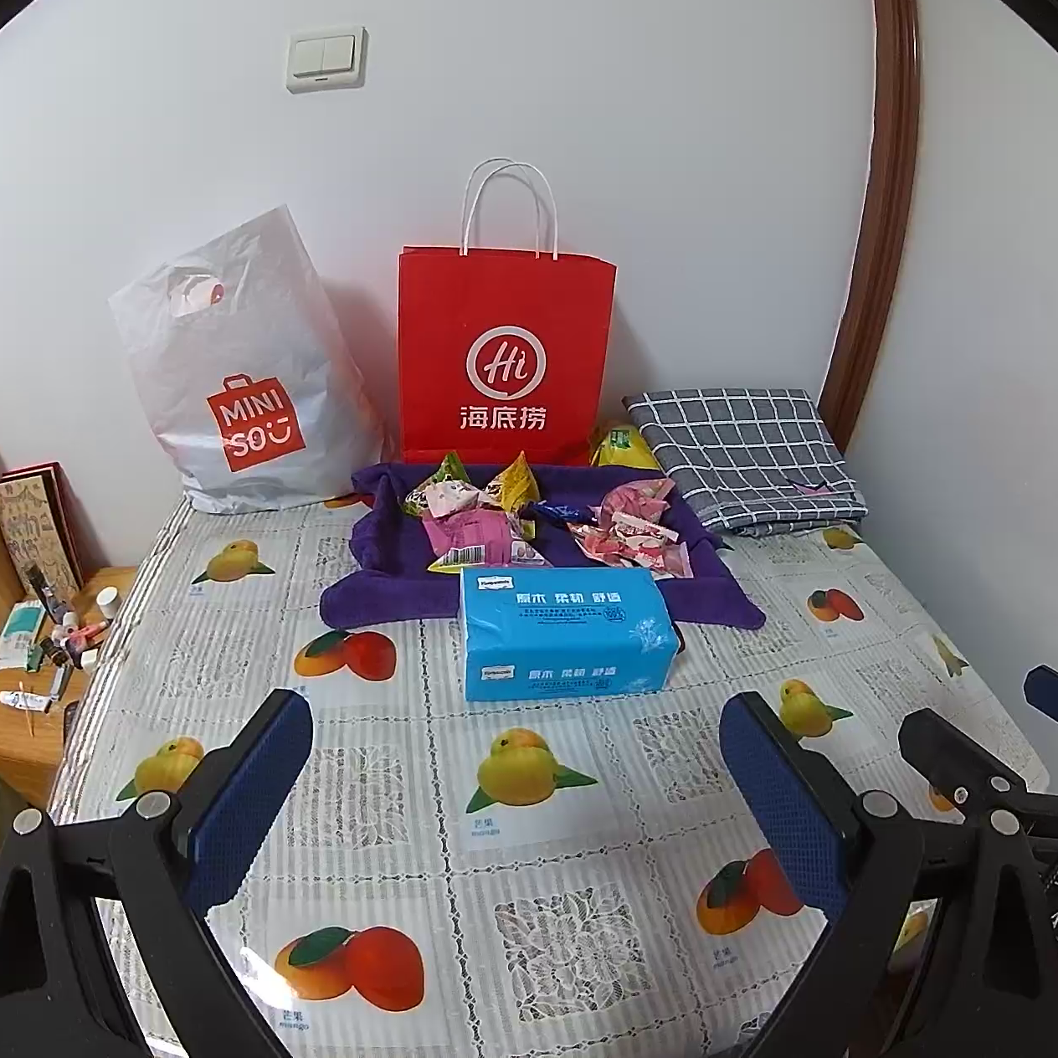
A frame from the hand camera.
If this photo were printed mirror-reversed across a two-page spread, which page would the white plastic bag at (248, 383) be on, right or left? right
Would pulling the white plastic bag at (248, 383) to the right bring it closer to the centre of the photo? yes
